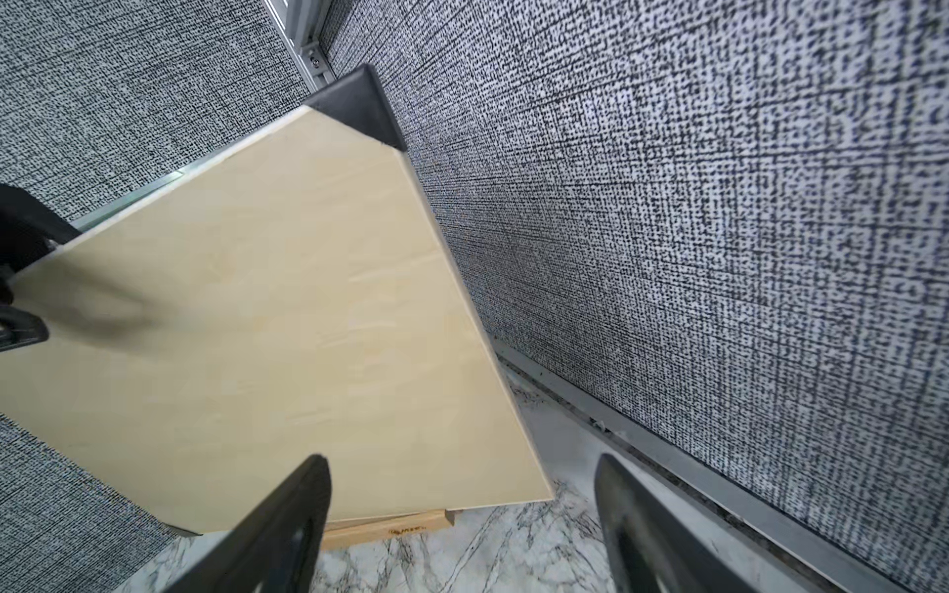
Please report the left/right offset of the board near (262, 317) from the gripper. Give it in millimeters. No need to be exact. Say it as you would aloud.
One hundred five millimetres to the left.

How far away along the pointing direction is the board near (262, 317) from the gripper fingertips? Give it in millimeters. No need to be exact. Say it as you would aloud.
Eighty-three millimetres.

